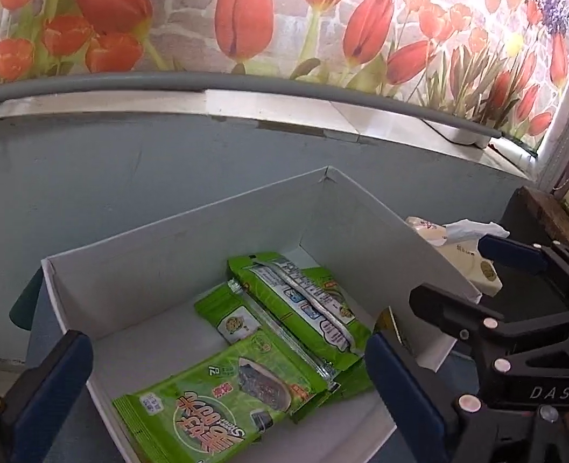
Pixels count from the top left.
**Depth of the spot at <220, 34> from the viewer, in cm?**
Looks like 27.8 cm.

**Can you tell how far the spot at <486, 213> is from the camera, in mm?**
Estimated at 628 mm.

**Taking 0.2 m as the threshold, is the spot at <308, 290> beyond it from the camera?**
yes

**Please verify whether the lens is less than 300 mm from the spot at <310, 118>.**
no

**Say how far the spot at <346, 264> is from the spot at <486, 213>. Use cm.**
Just about 46.4 cm.

